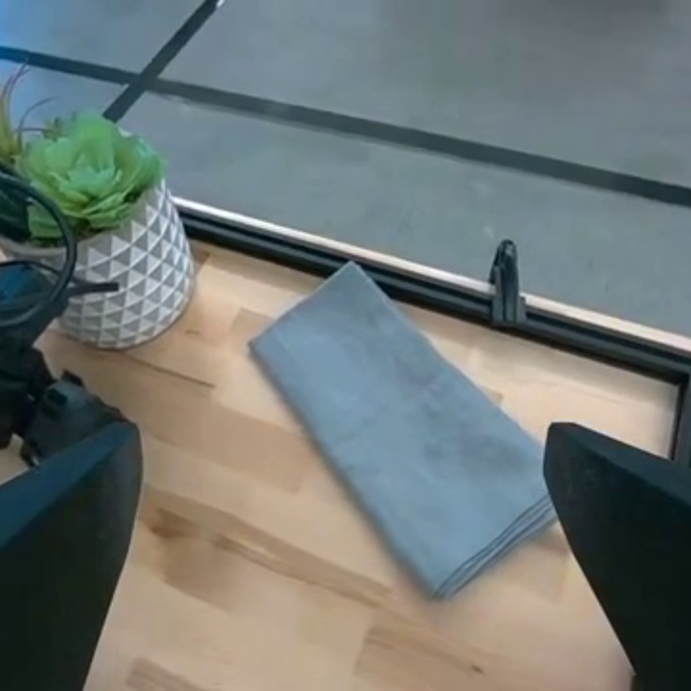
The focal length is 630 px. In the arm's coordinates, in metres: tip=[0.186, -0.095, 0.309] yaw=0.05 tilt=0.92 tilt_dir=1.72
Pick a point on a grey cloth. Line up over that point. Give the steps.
Grey cloth: pixel (434, 459)
Going straight down, the gripper lands at: (386, 653)
Gap right in the picture ≈ 0.041 m
Gap up in the picture ≈ 0.123 m
Picture right, in the arm's axes = (cos(yaw), sin(yaw)) = (cos(0.05), sin(0.05)) = (0.999, 0.050)
Picture up, in the arm's axes = (-sin(yaw), cos(yaw)) = (-0.050, 0.999)
Move = gap right × picture right + gap up × picture up = 0.041 × (0.999, 0.050) + 0.123 × (-0.050, 0.999) = (0.035, 0.125) m
New position = tip + move = (0.186, -0.095) + (0.035, 0.125) = (0.221, 0.030) m
Distance to move = √(0.035² + 0.125²) = 0.130 m
Lined up to begin with (within 0.02 m)? 0.130 ≥ 0.02, so no
